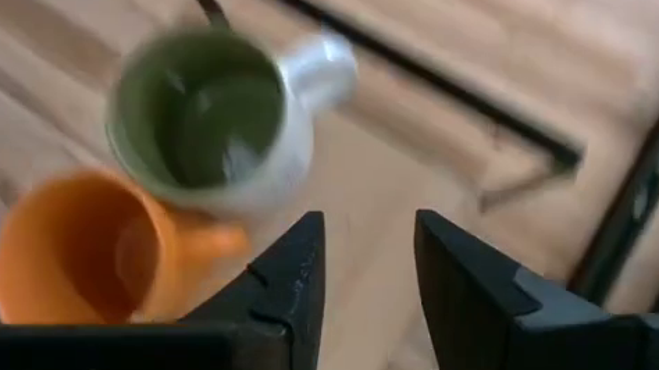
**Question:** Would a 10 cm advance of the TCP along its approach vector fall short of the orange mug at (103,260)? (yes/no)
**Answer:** yes

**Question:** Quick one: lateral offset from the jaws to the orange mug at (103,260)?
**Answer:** left: 15.5 cm

